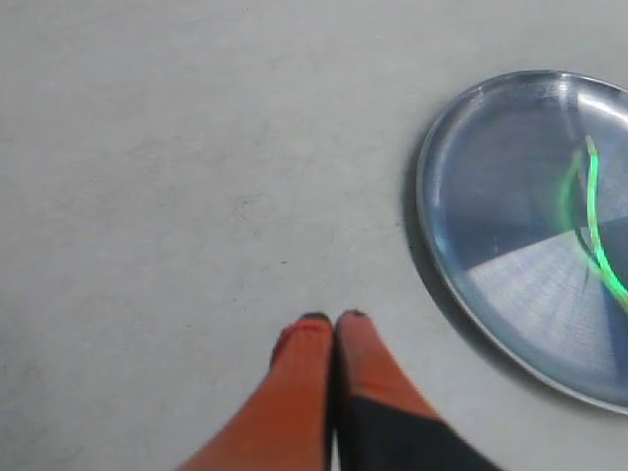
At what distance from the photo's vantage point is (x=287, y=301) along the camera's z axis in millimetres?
361

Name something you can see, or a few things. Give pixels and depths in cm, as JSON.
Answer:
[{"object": "plate", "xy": [472, 218], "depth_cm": 40.7}, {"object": "stick", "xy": [598, 253], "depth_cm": 41.1}]

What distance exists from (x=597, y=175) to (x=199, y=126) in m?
0.296

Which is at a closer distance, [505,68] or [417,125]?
[417,125]

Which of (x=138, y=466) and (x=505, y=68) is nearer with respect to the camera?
(x=138, y=466)

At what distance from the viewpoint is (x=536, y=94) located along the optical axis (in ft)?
1.528

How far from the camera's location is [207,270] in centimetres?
36.1

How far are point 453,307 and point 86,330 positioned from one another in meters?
0.217

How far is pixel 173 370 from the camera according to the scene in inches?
13.09

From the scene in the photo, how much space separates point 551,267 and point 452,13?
9.37 inches

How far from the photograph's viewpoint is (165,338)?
34.0cm

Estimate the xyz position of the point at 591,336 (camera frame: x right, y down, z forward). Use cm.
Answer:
(17.7, 6.4, 38.2)

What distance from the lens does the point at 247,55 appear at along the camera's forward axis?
44.2 cm

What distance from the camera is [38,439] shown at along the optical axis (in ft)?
1.011

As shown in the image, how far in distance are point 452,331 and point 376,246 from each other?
0.232ft

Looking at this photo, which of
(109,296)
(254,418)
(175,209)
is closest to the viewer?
(254,418)

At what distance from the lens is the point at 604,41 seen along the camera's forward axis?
0.514m

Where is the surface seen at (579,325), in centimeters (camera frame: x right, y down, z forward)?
(17.1, 5.8, 38.4)
